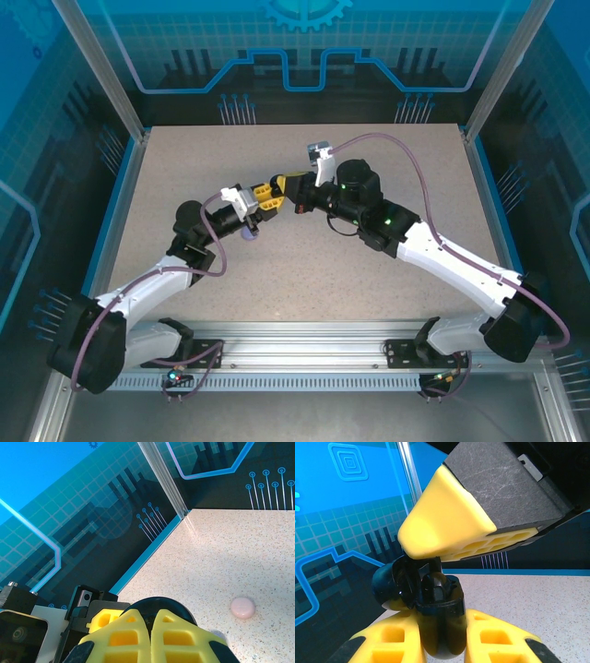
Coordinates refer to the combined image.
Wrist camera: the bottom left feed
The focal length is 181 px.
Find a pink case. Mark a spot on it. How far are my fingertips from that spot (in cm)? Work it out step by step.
Where the fingertips would meet: at (150, 621), depth ≈ 9.3 cm
Pink case: at (243, 607), depth ≈ 38.5 cm
Ahead = object depth - fingertip depth = 38.5 - 9.3 = 29.2 cm
Right of the fingertips ≈ 20.3 cm
Down from the fingertips ≈ 8.1 cm
Straight-line distance = sqrt(ahead^2 + right^2 + down^2) = sqrt(29.2^2 + 20.3^2 + 8.1^2) = 36.5 cm
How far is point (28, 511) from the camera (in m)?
0.53
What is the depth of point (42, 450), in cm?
51.8
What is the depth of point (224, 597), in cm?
44.5
